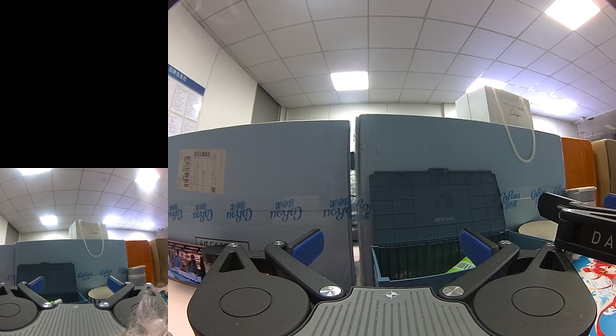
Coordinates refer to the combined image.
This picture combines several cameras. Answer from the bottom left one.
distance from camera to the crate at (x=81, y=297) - 232 millimeters
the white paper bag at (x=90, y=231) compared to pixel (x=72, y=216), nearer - The white paper bag at (x=90, y=231)
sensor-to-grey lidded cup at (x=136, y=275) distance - 330 millimeters
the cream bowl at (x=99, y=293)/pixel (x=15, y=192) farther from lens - Pixel (x=15, y=192)
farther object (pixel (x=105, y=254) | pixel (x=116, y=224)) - Pixel (x=116, y=224)
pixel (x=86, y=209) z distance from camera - 2786 millimeters
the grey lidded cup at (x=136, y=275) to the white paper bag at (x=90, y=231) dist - 261 millimeters
